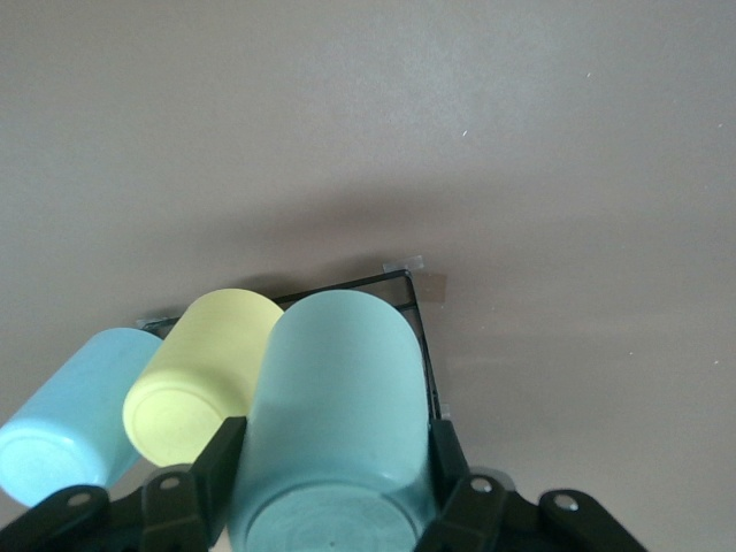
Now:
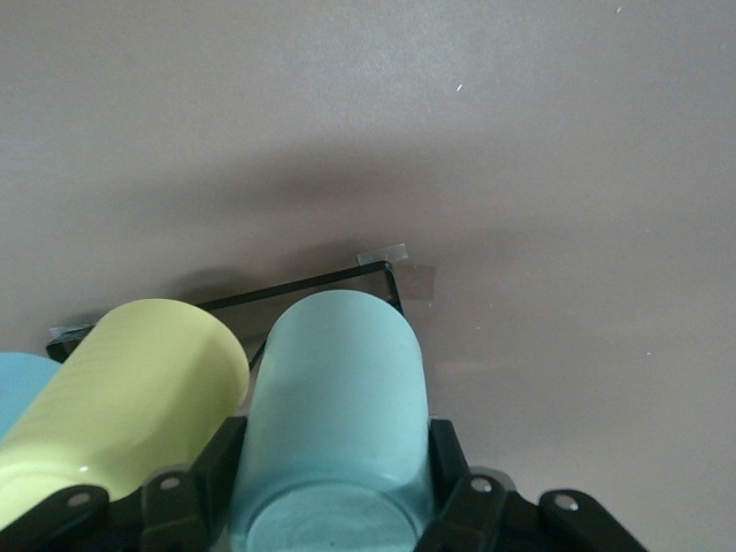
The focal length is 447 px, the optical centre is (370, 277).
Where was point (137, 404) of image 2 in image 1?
[226, 354]
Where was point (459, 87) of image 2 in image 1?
[464, 133]
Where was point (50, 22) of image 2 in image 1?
[161, 88]
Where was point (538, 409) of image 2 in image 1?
[536, 401]
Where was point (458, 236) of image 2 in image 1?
[465, 250]
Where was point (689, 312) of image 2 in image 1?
[665, 318]
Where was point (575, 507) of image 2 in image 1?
on the gripper
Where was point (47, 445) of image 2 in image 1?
[174, 373]
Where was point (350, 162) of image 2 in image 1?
[378, 190]
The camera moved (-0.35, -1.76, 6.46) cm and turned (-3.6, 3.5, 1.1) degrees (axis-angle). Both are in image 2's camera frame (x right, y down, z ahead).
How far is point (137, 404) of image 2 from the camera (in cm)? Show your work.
In image 1: (226, 354)
Lens distortion: small
Without the rotation = (226, 354) rotated by (3.6, -3.5, -1.1) degrees = (198, 330)
Shift in y = 330 - 404 = -74 px
Pixels from centre = 330 - 277 = 53 px
Depth = (focal length × move down - pixels from centre × move ahead) / shift = (447 × (-1.76) - 53 × 6.46) / (-74) = (-786.72 - 342.38) / (-74) = -1129.1 / (-74) = 15.3 cm
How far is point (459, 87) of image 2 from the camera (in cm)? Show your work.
In image 1: (464, 133)
Lens distortion: small
Without the rotation = (464, 133) rotated by (3.6, -3.5, -1.1) degrees = (435, 102)
Shift in x = 435 - 459 = -24 px
Pixels from centre = 435 - 370 = 65 px
Depth = (focal length × move right - pixels from centre × move ahead) / shift = (447 × (-0.35) - 65 × 6.46) / (-24) = (-156.45 - 419.9) / (-24) = -576.35 / (-24) = 24.0 cm
